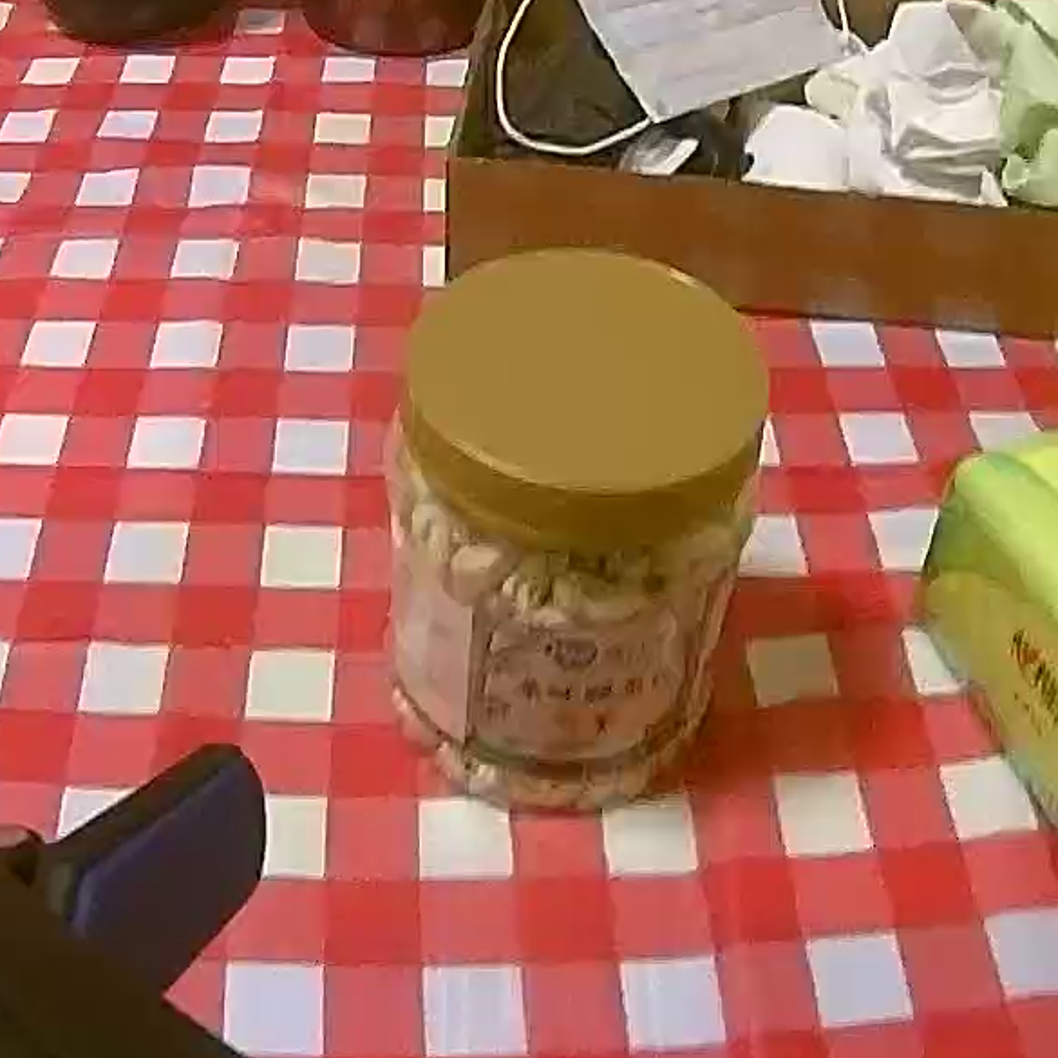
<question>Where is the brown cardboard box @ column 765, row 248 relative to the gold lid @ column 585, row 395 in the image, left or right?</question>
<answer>Right</answer>
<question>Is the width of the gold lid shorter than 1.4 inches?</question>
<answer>No</answer>
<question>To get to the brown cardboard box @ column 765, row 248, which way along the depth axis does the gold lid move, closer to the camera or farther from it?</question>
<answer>Farther</answer>
